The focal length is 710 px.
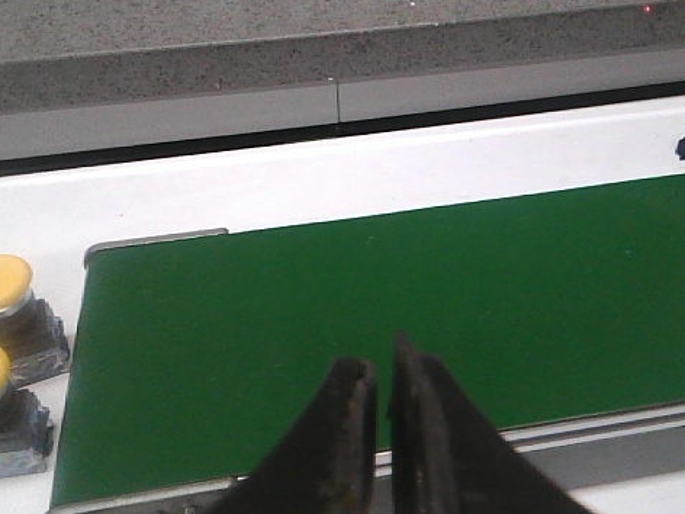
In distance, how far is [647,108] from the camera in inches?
23.26

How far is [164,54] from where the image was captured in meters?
0.508

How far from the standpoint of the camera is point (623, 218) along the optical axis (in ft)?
1.325

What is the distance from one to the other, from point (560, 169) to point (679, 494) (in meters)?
0.262

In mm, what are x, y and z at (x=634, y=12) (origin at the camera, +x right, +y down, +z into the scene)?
(222, -186, 529)

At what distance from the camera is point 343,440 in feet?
0.293

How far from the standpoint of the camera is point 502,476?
0.079 metres

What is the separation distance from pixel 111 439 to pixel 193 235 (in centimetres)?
12.8

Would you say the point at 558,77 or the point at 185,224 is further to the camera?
the point at 558,77

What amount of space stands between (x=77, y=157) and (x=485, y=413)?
0.396 meters

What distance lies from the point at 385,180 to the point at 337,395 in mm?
448

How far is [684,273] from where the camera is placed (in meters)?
0.374

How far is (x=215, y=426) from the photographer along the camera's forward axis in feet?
1.081

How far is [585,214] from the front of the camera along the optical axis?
408 mm

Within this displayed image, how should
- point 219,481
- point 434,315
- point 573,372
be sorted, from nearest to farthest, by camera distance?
point 219,481 < point 573,372 < point 434,315

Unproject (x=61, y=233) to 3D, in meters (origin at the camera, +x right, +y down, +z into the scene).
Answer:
(-0.199, -0.017, 0.519)

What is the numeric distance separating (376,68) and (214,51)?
0.120 meters

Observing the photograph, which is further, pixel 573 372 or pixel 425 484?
pixel 573 372

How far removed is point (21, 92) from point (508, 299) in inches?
14.71

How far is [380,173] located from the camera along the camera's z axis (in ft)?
1.806

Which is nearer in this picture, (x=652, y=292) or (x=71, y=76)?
(x=652, y=292)

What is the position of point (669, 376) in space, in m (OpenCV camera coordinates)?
(0.155, 0.057, 0.332)

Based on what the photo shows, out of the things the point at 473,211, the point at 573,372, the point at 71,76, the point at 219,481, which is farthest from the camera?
the point at 71,76
